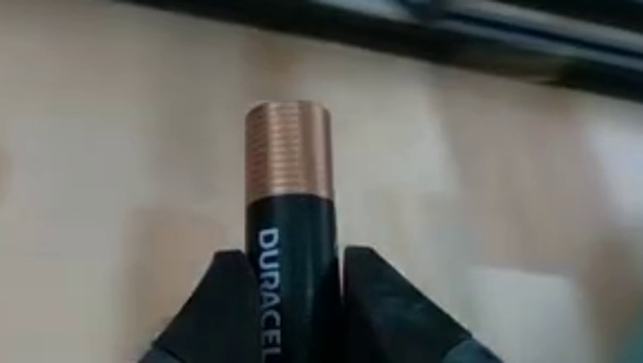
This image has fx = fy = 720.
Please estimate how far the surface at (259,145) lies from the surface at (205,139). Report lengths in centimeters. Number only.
15.8
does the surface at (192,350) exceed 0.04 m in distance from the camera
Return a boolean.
True
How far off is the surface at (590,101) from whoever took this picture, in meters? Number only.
0.370
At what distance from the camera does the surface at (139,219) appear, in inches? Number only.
9.3
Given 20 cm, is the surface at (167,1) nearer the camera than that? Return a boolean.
False
